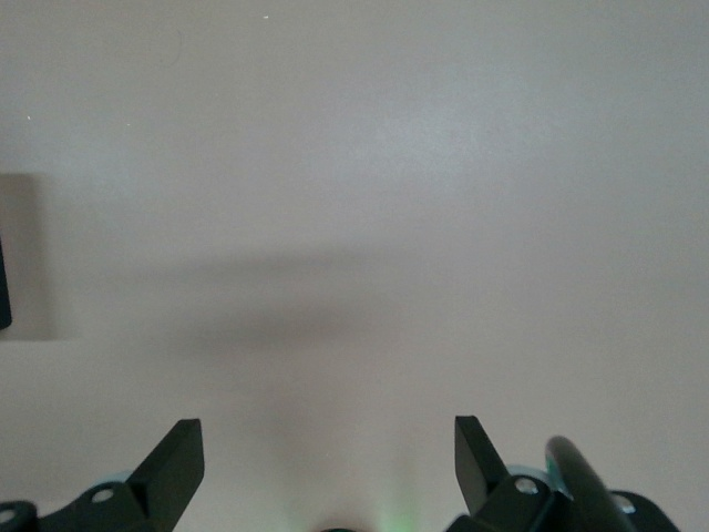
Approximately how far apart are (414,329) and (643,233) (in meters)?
0.35

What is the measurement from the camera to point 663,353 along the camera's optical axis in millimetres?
634

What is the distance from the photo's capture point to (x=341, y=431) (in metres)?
0.67

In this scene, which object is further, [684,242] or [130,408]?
[130,408]

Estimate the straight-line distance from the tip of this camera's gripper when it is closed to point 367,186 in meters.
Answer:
0.47

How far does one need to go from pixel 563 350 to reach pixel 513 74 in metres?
0.40

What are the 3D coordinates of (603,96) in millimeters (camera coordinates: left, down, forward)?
(-331, -230, 572)

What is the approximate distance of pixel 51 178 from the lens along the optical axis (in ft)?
2.01

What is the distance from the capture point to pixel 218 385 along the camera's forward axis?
66.2cm

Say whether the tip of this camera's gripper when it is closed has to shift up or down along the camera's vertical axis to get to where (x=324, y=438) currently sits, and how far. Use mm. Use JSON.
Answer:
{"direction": "down", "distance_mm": 209}

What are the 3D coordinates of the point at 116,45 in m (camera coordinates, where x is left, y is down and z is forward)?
(0.327, -0.302, 0.578)

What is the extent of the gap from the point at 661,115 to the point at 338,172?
445 mm

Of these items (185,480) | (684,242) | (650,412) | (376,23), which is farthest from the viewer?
(650,412)

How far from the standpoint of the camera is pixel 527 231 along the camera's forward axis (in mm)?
608

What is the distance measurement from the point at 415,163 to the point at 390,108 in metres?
0.08

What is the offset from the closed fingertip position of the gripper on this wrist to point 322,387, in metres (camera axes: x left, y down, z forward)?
(0.042, 0.124, 0.494)

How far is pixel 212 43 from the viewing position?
1.885 ft

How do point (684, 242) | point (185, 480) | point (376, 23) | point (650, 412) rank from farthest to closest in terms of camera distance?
point (650, 412)
point (684, 242)
point (376, 23)
point (185, 480)

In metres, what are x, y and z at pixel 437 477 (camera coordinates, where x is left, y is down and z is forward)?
(-0.127, 0.335, 0.682)

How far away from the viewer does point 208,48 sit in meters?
0.58

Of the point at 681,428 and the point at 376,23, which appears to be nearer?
the point at 376,23

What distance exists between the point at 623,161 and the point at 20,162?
85.1 centimetres

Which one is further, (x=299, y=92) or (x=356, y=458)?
(x=356, y=458)

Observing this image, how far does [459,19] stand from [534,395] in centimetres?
54.7

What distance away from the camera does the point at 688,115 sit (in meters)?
0.57

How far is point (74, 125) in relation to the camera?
59.9cm

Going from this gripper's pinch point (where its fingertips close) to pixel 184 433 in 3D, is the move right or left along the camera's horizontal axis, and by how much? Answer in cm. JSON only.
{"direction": "left", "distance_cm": 4.4}
